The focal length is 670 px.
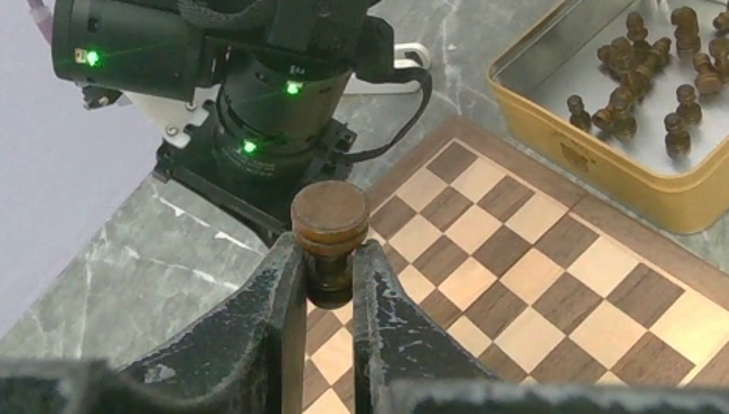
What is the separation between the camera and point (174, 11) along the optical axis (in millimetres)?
269

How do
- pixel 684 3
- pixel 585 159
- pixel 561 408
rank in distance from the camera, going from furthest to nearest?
pixel 684 3 → pixel 585 159 → pixel 561 408

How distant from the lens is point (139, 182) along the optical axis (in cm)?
72.6

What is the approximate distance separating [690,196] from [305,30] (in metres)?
0.25

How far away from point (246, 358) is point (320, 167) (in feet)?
0.99

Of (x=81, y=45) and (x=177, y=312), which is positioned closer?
(x=81, y=45)

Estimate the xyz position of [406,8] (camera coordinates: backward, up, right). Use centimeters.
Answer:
(-69.8, 20.9, 4.4)

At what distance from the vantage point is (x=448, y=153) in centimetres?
51.0

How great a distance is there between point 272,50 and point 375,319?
0.19 meters

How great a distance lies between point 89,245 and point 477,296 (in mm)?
449

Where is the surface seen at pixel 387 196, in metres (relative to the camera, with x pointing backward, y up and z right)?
(-0.512, 0.008, 0.018)

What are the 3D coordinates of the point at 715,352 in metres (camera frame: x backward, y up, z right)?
(-0.343, -0.073, 0.178)

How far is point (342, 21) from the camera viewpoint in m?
0.25

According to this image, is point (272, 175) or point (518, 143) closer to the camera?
point (272, 175)

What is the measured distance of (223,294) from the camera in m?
0.56

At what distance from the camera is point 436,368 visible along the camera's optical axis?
3.14 inches

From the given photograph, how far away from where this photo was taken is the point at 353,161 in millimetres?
393

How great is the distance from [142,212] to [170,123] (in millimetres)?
351

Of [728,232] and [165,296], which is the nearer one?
[728,232]

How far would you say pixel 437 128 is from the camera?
53.2 centimetres

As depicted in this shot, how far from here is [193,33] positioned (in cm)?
27.1

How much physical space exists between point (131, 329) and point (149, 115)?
0.29 metres

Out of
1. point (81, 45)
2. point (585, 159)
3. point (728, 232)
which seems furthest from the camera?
point (585, 159)
